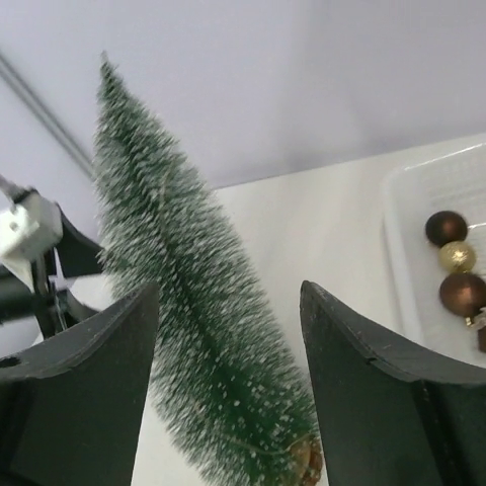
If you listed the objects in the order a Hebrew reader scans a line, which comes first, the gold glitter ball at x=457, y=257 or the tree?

the gold glitter ball

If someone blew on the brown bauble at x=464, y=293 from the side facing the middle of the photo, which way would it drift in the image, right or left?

right

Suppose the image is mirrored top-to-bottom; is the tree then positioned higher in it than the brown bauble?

yes

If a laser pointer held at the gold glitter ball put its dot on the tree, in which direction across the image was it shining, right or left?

left

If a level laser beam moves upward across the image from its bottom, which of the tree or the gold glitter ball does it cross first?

the tree

